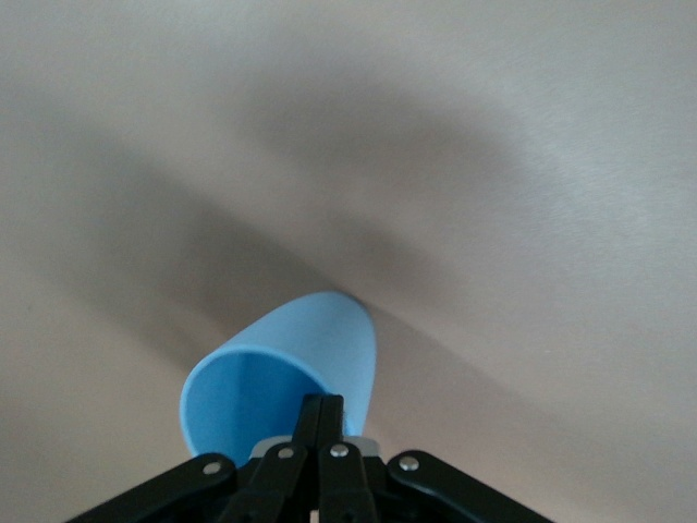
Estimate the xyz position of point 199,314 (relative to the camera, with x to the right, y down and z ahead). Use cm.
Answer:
(-10.3, 3.5, 28.8)

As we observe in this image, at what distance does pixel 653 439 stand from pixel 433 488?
0.670ft

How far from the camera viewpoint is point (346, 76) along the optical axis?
224mm

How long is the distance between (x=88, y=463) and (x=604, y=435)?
39.6cm

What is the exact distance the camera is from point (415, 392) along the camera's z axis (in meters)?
0.262

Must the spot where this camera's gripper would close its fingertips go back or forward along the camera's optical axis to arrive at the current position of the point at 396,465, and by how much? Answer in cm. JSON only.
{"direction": "back", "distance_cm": 5.5}

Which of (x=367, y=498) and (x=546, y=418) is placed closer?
(x=367, y=498)

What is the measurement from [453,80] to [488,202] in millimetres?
64

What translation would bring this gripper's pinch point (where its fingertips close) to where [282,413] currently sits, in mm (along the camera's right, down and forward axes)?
(-26, 21, 63)

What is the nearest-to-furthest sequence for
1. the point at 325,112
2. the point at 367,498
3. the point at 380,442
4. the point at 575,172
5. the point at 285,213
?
the point at 367,498 → the point at 575,172 → the point at 325,112 → the point at 285,213 → the point at 380,442

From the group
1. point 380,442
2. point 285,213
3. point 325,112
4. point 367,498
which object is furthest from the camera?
point 380,442

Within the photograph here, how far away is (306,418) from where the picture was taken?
13.9 cm

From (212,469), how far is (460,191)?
0.175 meters

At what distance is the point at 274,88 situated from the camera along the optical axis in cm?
23.5

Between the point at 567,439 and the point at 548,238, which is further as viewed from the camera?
the point at 567,439

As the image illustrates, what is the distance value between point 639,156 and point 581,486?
191 mm

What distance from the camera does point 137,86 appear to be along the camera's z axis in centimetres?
25.6

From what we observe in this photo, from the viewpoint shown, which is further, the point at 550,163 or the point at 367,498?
the point at 550,163

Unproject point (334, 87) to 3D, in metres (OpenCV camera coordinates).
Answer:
(-0.009, -0.095, 0.227)

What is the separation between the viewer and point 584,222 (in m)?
0.213

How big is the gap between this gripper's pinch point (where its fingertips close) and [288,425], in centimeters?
7.0

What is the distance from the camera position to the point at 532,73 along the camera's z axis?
0.202 metres

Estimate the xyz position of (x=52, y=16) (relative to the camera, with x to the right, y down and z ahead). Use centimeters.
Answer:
(-18.4, -15.2, 25.8)

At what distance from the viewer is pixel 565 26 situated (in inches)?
7.63

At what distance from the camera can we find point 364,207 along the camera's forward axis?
240mm

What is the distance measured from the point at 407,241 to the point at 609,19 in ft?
0.455

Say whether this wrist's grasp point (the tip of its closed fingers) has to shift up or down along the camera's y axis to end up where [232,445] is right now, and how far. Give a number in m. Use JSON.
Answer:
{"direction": "down", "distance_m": 0.025}
